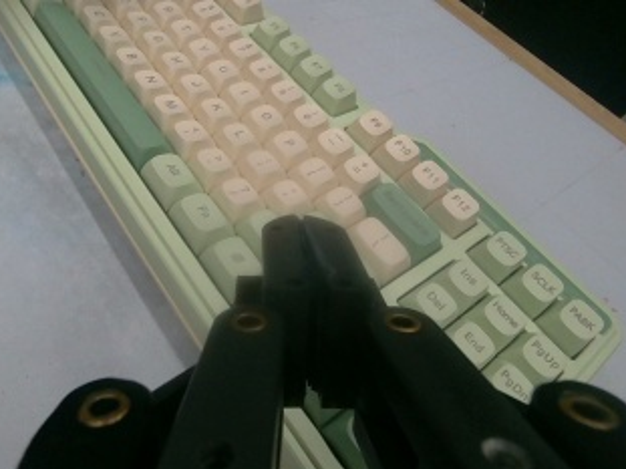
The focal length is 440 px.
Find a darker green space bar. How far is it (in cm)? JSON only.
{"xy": [141, 141], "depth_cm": 18.1}
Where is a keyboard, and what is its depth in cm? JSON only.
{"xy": [228, 135], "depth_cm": 19.4}
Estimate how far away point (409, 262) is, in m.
0.177
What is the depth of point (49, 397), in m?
0.143
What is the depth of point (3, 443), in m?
0.132
